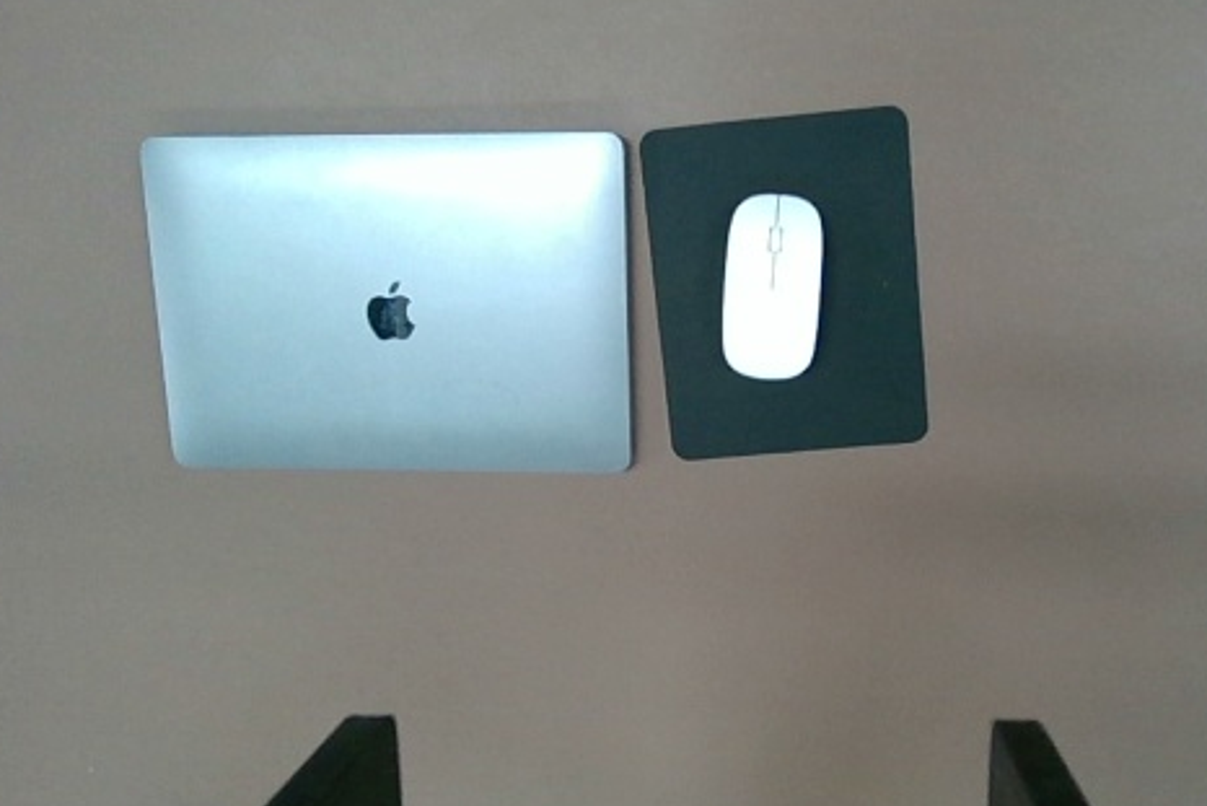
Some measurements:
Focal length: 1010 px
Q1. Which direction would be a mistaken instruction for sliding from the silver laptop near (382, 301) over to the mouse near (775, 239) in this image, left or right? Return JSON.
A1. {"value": "left"}

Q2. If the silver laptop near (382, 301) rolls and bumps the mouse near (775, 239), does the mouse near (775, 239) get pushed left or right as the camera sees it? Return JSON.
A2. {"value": "right"}

